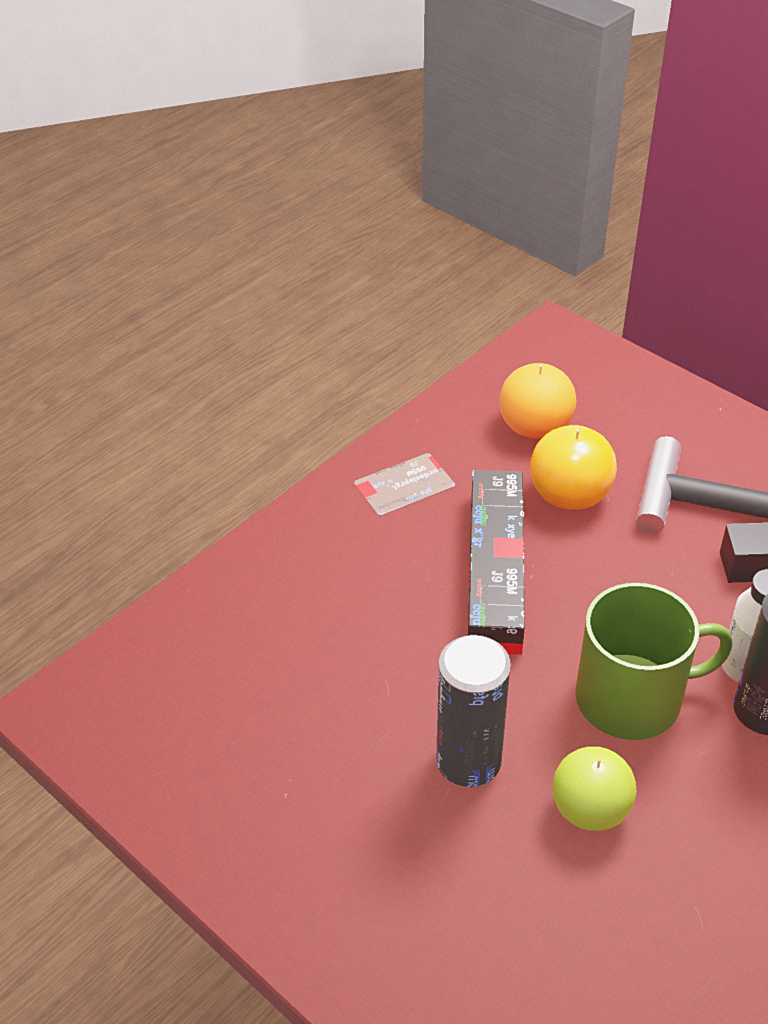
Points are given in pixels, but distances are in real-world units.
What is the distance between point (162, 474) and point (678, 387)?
51.21 inches

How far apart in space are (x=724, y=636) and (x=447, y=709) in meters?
0.245

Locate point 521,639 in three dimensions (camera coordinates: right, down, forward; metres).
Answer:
(0.118, 0.109, 1.146)

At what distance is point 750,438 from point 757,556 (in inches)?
7.87

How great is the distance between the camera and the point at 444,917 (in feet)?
3.249

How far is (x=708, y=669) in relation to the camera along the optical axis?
111.2cm

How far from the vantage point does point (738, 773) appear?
3.527ft

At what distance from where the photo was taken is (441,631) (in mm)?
1181

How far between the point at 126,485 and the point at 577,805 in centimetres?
161.2

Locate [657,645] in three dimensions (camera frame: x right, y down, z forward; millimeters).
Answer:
(232, 113, 1132)

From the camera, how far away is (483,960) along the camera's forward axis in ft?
3.171

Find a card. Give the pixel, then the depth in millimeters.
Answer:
[404, 484], 1310 millimeters

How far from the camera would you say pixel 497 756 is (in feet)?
3.447

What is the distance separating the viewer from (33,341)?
9.090ft

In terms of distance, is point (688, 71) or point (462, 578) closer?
point (462, 578)

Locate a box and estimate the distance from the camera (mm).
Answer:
[497,559], 1190 mm

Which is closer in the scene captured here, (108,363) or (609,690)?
(609,690)

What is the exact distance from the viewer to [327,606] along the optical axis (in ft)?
3.946

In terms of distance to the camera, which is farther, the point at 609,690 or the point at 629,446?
the point at 629,446
